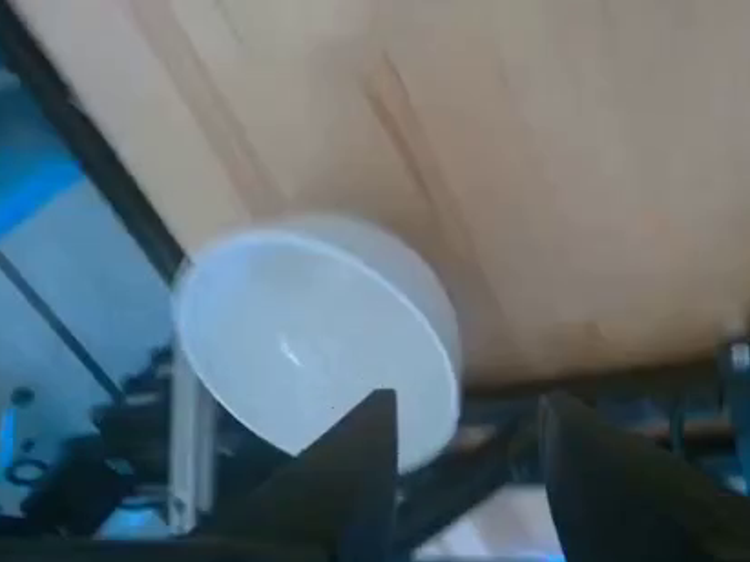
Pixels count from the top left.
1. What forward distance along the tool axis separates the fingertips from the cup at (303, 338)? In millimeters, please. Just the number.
220
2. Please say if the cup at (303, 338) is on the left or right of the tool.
left
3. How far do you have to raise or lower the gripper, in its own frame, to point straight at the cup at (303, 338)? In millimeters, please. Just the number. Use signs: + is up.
-69
